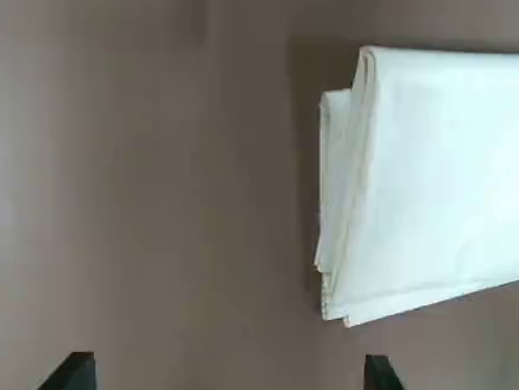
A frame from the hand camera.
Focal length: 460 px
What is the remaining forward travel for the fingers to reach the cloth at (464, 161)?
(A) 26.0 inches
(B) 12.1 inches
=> B
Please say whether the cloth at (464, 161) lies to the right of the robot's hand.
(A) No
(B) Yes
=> B
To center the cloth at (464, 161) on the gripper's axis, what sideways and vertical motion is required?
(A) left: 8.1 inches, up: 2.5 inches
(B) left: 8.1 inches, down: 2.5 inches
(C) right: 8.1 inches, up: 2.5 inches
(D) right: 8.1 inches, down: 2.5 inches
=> C
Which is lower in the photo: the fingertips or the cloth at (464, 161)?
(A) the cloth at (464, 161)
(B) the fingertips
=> B
